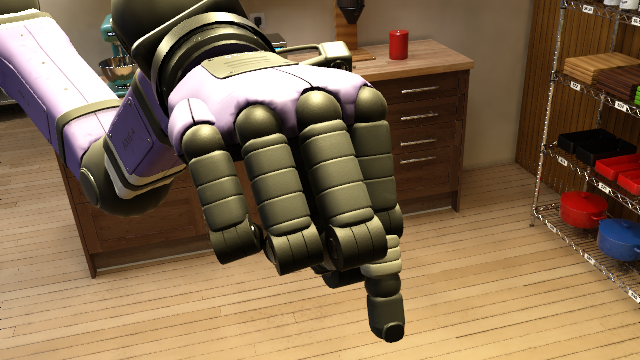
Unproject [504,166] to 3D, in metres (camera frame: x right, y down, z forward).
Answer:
(1.243, -0.091, 3.770)

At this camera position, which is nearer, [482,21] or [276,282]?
[276,282]

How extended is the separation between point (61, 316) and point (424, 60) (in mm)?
2163

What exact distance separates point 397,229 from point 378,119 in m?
0.041

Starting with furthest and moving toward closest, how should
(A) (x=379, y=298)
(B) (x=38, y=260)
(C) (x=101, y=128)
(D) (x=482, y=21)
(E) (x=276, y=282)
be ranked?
(D) (x=482, y=21) → (B) (x=38, y=260) → (E) (x=276, y=282) → (C) (x=101, y=128) → (A) (x=379, y=298)

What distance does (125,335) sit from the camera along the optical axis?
2479 millimetres

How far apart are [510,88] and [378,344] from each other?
2010mm

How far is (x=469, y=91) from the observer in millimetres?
3503

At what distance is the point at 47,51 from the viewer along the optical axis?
694 mm

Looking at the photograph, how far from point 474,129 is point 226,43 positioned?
11.616ft

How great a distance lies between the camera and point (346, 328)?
244.9cm

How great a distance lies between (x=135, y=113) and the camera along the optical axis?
47.1 centimetres

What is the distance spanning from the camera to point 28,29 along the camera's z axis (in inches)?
28.00

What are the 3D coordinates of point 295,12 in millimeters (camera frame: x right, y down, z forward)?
(-132, -906, 3025)

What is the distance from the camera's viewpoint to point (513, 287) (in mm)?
2641

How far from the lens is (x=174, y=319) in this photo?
2558 millimetres

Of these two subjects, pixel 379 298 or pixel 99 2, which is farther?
pixel 99 2

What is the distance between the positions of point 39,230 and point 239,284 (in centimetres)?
140.4

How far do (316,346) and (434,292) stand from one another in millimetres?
643

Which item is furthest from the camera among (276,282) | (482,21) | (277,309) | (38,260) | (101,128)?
(482,21)

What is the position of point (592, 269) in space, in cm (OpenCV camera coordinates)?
(133.1, 43.7, 273.2)

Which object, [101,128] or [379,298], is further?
[101,128]

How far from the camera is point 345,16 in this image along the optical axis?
2.855 meters
